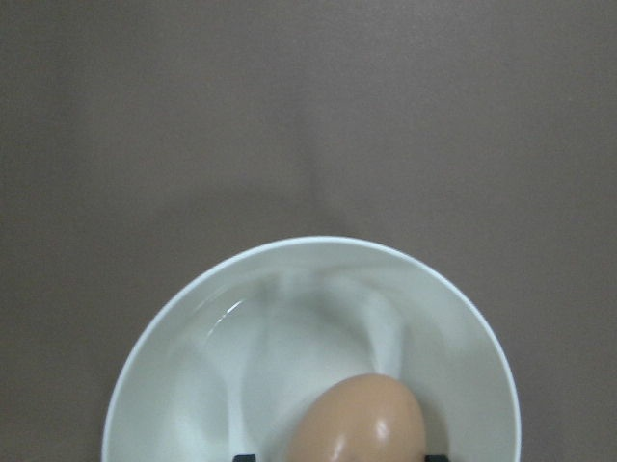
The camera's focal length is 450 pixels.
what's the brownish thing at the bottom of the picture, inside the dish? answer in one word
egg

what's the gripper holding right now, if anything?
nothing, as far as i can see

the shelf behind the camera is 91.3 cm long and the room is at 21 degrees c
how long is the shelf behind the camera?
91.3 cm

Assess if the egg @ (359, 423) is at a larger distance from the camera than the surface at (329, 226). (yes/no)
no

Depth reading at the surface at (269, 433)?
about 0.164 m

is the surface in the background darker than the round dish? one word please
yes

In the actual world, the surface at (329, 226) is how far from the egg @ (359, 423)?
about 0.072 m

